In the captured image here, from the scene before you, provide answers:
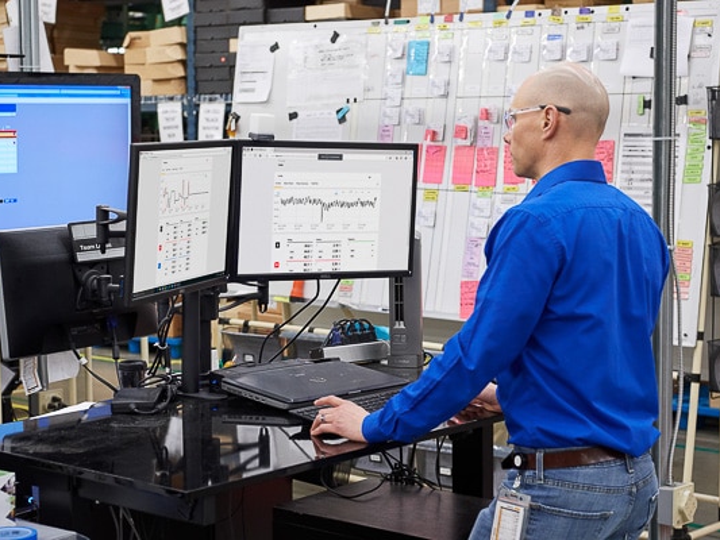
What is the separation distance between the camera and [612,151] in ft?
16.9

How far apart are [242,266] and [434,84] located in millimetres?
2843

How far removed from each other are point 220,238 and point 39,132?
1001 mm

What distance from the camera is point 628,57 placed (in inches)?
201

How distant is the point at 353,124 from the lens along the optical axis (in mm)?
5922

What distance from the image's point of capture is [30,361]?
297 centimetres

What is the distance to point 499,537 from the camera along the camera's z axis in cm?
231

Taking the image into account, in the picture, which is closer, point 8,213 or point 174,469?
point 174,469

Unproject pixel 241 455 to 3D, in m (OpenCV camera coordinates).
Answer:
(-0.22, 0.34, 2.27)

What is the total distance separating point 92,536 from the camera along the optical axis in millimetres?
2460

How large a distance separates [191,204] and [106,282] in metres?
0.31

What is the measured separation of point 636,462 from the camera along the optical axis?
2.35 m

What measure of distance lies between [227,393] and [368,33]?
3.43 metres

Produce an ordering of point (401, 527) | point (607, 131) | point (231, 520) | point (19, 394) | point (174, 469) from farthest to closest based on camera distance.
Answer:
point (19, 394), point (607, 131), point (231, 520), point (401, 527), point (174, 469)

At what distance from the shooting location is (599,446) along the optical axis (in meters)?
2.29

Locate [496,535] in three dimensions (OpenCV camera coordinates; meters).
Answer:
(0.25, 0.49, 2.32)

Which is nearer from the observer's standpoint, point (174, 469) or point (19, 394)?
point (174, 469)

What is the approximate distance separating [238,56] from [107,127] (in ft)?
9.07

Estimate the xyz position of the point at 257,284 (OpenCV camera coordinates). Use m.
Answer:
(-0.26, 0.04, 3.17)

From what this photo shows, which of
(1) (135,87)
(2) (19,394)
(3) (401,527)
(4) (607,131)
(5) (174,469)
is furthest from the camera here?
(2) (19,394)

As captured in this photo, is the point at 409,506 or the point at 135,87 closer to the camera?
the point at 409,506

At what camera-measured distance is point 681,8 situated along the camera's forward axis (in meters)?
4.97

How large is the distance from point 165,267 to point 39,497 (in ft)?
1.73
